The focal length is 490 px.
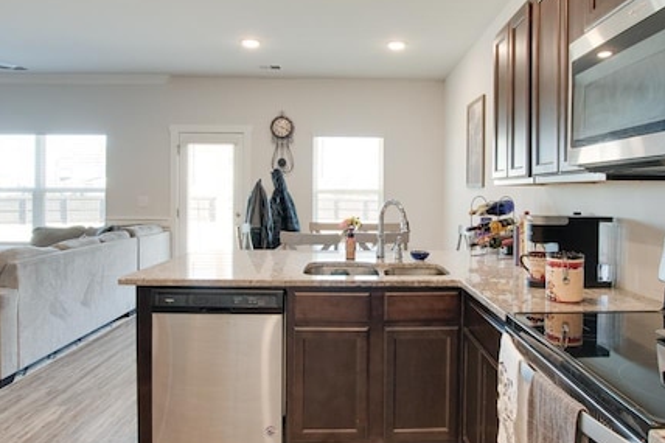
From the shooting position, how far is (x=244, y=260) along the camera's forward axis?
2.87m

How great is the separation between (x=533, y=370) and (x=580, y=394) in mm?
211

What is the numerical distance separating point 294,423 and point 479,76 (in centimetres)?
324

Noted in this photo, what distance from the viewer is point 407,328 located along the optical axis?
2228mm

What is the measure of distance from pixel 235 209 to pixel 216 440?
397 cm

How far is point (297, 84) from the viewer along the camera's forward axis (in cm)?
593

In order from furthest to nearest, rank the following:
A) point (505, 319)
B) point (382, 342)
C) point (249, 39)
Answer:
point (249, 39)
point (382, 342)
point (505, 319)

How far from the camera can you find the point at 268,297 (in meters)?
2.24

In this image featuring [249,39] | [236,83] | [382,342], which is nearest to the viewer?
[382,342]

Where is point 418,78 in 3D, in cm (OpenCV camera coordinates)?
(106, -174, 578)

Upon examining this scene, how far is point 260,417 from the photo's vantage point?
2296 millimetres

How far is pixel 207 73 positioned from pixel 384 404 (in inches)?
187

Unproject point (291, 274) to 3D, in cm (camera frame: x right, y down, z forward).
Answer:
(-19, 25, 238)

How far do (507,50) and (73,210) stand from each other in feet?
18.4

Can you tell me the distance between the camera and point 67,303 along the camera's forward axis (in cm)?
400

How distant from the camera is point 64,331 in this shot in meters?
4.00

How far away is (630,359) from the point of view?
112 cm

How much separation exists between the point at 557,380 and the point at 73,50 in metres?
5.34

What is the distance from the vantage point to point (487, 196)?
160 inches

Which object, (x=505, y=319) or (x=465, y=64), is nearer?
(x=505, y=319)

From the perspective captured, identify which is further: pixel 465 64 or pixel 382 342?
pixel 465 64

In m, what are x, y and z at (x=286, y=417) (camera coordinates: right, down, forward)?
(-0.20, 0.89, 2.30)

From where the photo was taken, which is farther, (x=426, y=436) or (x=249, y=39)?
(x=249, y=39)
